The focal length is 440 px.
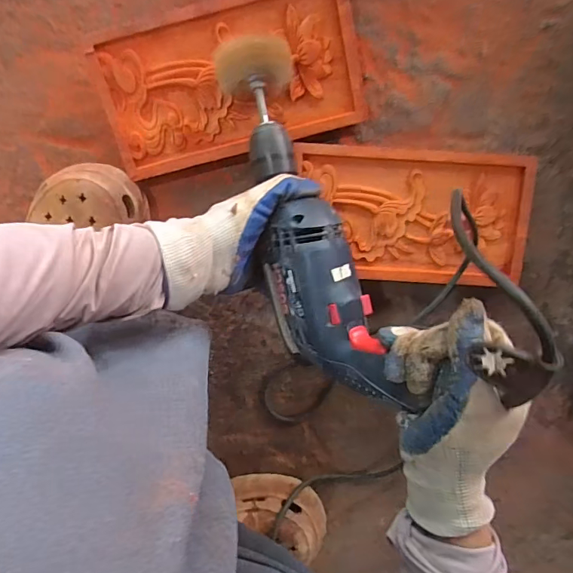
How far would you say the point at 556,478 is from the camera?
1.789ft

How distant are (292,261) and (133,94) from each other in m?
0.234

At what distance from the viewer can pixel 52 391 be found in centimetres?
17.5

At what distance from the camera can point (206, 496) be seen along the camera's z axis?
208 millimetres

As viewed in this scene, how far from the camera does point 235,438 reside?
21.26 inches

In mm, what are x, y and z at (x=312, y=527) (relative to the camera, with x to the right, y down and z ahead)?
(30, 276, 503)

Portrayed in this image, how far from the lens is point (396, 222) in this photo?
468mm

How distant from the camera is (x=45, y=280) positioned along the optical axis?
0.858 ft

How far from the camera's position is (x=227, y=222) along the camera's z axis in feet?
1.136

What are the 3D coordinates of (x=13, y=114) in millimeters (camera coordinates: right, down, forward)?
(-290, -183, 472)

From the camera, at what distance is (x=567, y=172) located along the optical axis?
1.571ft

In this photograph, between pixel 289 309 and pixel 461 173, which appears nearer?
pixel 289 309

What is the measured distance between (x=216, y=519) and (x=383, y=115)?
0.418m

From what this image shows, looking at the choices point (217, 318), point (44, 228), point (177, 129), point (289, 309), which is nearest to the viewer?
point (44, 228)

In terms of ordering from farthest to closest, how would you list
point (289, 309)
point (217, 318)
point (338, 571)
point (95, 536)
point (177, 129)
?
point (338, 571) → point (217, 318) → point (177, 129) → point (289, 309) → point (95, 536)

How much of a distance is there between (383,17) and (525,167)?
20.9 centimetres

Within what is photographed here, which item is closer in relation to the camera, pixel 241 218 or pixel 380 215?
pixel 241 218

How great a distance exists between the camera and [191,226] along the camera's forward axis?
340mm

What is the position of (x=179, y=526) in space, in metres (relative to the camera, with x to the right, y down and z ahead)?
(-0.035, 0.078, 0.141)

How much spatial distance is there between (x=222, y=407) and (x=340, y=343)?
0.233 meters

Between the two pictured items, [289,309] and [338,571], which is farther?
[338,571]

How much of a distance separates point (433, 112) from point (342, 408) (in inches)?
13.84

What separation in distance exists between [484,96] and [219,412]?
0.456 meters
